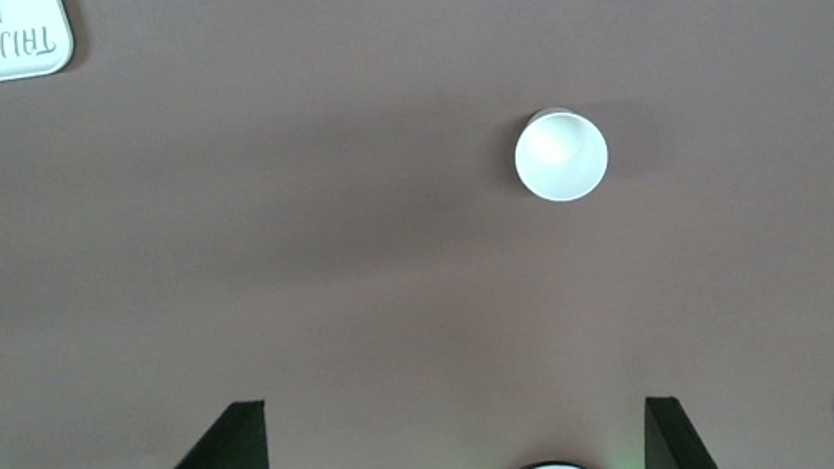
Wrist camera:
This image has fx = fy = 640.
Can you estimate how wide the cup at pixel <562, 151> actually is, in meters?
0.077 m
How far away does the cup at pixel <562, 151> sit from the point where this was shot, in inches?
22.0 in
